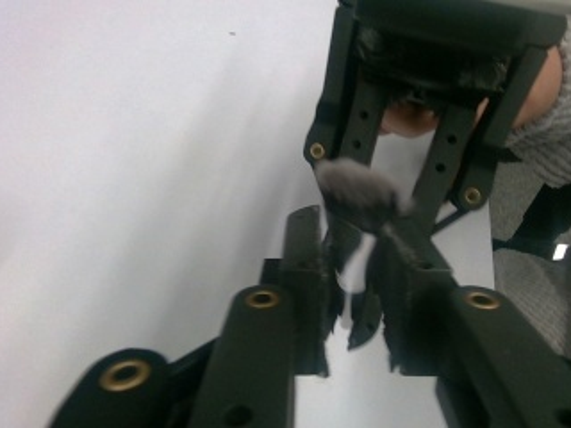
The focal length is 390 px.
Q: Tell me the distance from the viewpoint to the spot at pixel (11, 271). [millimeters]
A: 221 mm
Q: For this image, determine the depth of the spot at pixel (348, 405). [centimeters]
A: 19.6 cm
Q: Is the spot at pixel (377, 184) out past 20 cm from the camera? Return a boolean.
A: false
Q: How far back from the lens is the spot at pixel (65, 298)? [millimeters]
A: 215 mm
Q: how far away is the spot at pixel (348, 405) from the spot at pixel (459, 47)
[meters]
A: 0.172 m
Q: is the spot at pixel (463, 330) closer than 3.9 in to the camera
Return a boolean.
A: true
